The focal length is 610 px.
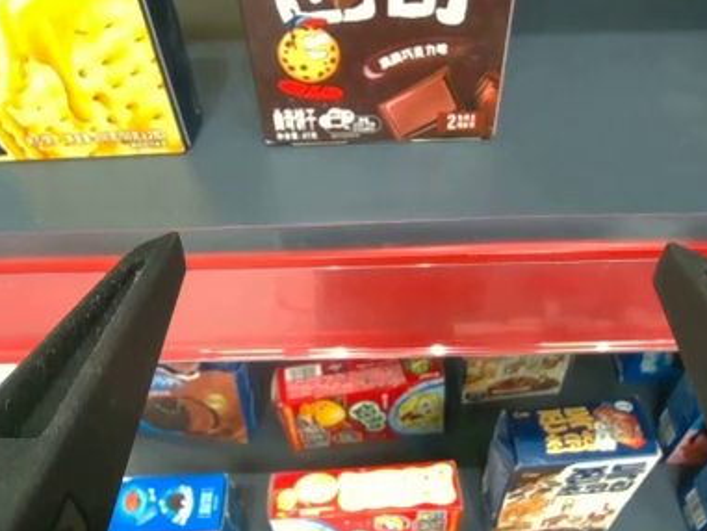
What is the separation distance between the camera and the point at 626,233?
0.210 m

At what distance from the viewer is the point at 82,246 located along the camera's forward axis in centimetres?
21.8

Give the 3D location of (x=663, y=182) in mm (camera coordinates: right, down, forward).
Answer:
(113, -30, 218)

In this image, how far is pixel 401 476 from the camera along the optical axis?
19.38 inches

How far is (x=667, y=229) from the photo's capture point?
20.9cm

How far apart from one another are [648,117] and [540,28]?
81 mm

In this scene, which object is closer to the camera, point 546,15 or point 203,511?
point 546,15

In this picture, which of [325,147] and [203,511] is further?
[203,511]

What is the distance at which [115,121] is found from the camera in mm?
231

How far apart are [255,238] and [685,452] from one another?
539 mm

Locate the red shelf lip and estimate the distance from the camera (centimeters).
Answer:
[409,307], 20.7 centimeters

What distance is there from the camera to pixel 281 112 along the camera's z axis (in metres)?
0.228

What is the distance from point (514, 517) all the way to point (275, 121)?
1.364ft

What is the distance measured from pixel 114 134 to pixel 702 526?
57.1cm

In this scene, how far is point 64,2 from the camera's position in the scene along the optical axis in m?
0.200

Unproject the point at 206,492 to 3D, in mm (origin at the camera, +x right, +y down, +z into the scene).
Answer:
(-118, 183, 481)

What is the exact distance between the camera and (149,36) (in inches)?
8.16

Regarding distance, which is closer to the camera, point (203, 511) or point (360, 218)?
point (360, 218)
